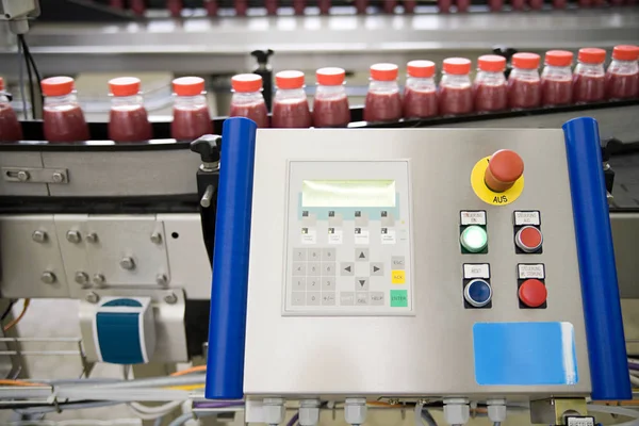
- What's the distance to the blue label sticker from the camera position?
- I'd say 1.045 metres.
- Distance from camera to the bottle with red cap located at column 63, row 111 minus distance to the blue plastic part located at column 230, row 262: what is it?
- by 0.356 metres
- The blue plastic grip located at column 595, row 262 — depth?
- Estimated at 1.062 metres.
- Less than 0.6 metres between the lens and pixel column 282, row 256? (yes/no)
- no
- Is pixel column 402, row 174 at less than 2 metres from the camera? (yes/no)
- yes
